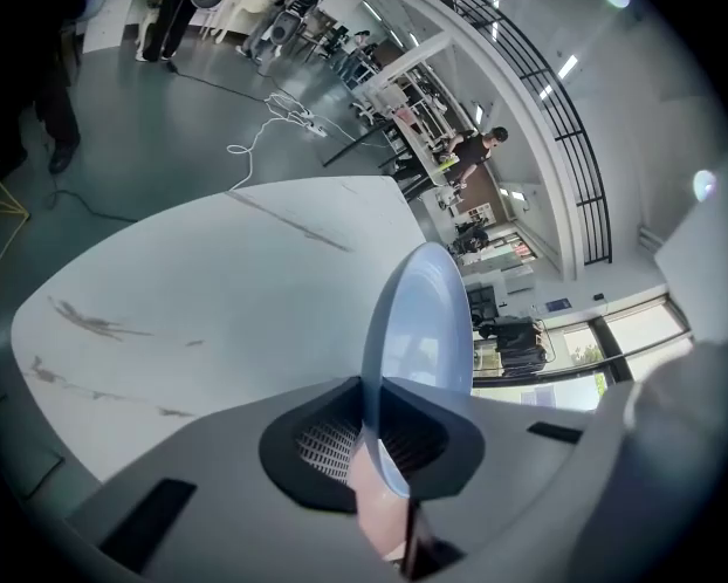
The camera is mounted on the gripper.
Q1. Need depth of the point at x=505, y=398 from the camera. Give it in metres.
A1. around 2.1 m

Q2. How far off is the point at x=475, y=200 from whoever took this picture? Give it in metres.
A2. around 4.9 m

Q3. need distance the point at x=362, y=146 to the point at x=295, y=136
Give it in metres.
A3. around 1.2 m

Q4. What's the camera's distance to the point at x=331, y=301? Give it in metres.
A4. around 0.2 m

